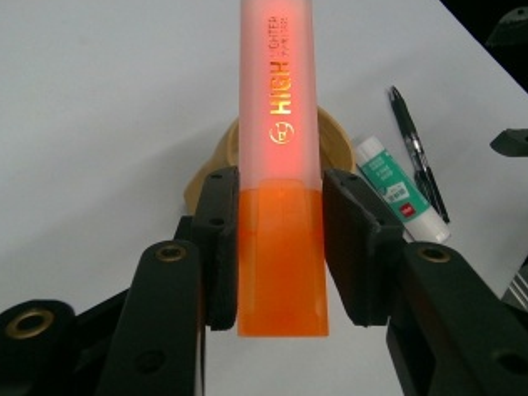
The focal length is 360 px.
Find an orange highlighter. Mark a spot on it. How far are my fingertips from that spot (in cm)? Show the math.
Where the fingertips would meet: pixel (288, 202), depth ≈ 11.2 cm
Orange highlighter: pixel (281, 249), depth ≈ 9.0 cm
Ahead = object depth − fingertip depth = 9.0 − 11.2 = -2.2 cm
Right of the fingertips ≈ -0.3 cm
Down from the fingertips ≈ 1.1 cm
Distance = √(ahead² + right² + down²) = √((-2.2)² + (-0.3)² + 1.1²) = 2.5 cm
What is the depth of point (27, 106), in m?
0.230
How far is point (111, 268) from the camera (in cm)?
21.1
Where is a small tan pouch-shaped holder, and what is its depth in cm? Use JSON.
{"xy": [335, 144], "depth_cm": 21.1}
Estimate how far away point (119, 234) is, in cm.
22.0
